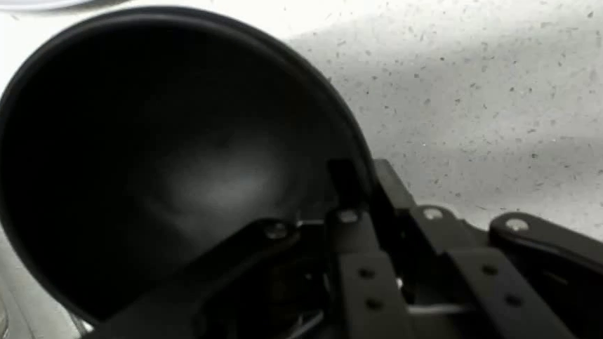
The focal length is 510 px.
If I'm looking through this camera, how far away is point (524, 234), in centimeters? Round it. 12
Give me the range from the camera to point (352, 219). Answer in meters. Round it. 0.13
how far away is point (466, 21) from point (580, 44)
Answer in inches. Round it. 2
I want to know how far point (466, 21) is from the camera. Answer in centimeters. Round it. 24
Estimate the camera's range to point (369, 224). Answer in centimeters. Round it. 13
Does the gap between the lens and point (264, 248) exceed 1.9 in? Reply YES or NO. YES
